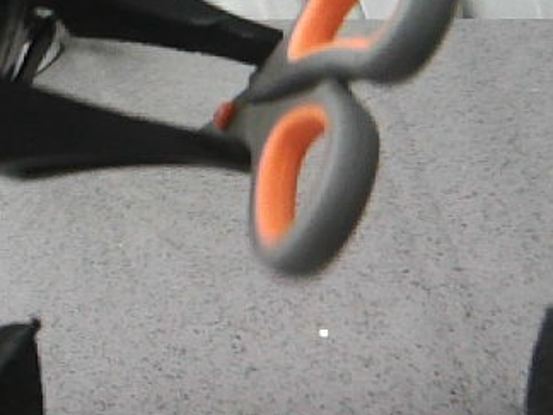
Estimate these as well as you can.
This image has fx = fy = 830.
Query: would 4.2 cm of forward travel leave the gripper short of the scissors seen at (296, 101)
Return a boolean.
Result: true
